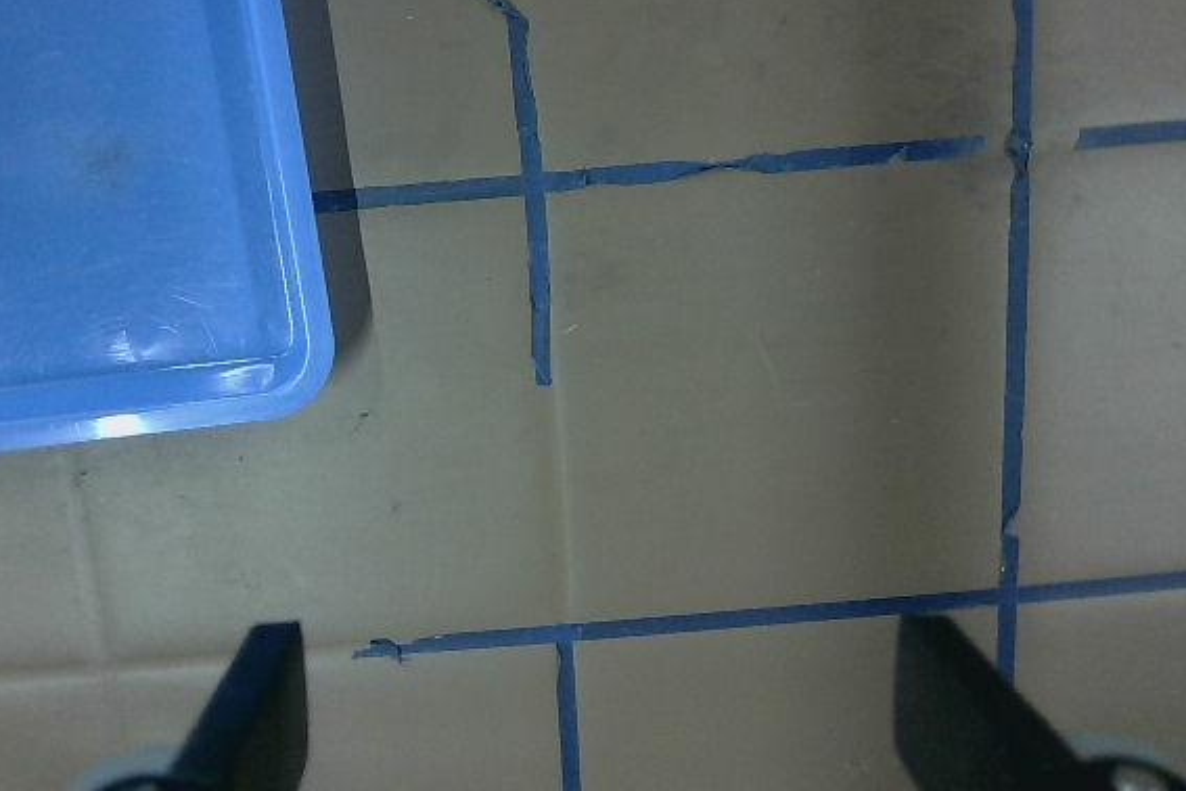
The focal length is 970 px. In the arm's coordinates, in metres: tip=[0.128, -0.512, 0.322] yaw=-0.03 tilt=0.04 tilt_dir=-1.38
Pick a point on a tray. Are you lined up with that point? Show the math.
Tray: pixel (61, 164)
Where the gripper would land: (543, 319)
Gap right in the image ~ -0.229 m
Gap up in the image ~ 0.082 m
Image right, in the arm's axes = (cos(yaw), sin(yaw)) = (cos(-0.03), sin(-0.03)) = (1.000, -0.030)
Image up, in the arm's axes = (-sin(yaw), cos(yaw)) = (0.030, 1.000)
Move = gap right * image right + gap up * image up = -0.229 * (1.000, -0.030) + 0.082 * (0.030, 1.000) = (-0.227, 0.089) m
Target = tip + move = (0.128, -0.512) + (-0.227, 0.089) = (-0.099, -0.423) m
Length of the move = sqrt((-0.227)**2 + 0.089**2) = 0.244 m
Lined up (within 0.02 m)? 0.244 >= 0.02, so no
